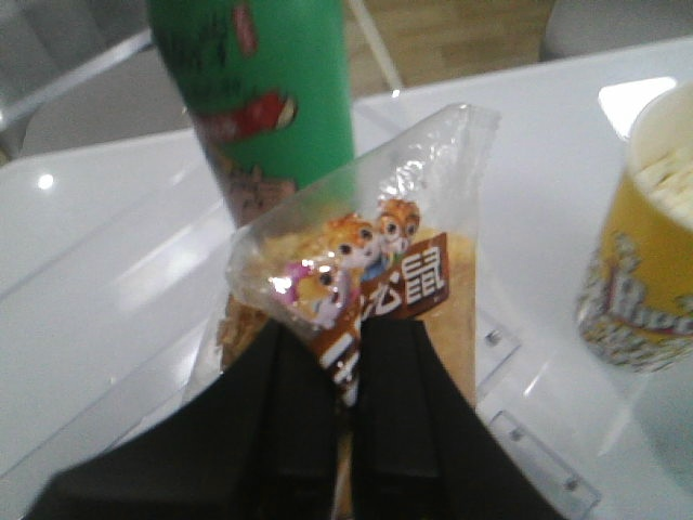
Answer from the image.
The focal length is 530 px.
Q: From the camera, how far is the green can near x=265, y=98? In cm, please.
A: 18.4
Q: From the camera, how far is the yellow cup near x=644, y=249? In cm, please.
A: 30.5
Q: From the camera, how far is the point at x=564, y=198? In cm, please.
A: 51.3
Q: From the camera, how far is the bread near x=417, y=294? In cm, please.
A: 13.0
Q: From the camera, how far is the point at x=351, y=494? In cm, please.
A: 8.4
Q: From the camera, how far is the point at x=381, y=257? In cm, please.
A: 11.9
